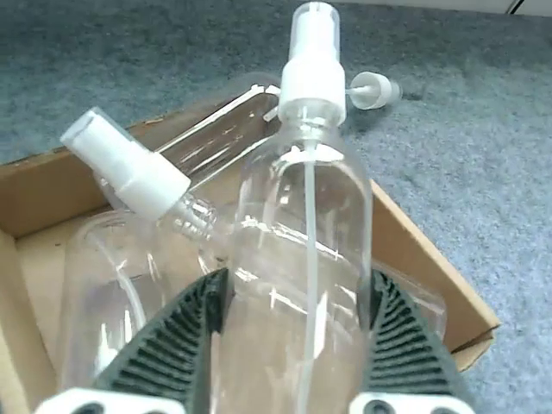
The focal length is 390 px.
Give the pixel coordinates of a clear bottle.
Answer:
[304,203]

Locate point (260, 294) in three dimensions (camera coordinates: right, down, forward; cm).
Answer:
(-0.7, 2.3, 10.2)

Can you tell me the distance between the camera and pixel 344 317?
102 millimetres

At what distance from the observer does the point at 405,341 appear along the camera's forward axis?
0.088 meters

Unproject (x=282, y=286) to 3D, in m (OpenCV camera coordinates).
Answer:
(-0.001, 0.021, 0.101)

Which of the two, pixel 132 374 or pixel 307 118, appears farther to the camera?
pixel 307 118

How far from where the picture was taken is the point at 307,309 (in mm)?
100

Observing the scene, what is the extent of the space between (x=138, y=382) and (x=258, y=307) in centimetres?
3.5

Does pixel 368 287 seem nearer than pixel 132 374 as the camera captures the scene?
No

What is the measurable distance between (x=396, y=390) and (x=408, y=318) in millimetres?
20

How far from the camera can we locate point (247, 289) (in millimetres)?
103

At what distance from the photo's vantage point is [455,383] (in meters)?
0.076

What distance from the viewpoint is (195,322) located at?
92mm

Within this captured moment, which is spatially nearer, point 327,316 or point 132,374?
point 132,374

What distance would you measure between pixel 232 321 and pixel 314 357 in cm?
2.3

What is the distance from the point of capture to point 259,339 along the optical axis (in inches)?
3.98

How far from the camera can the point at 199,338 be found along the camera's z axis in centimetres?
8.9
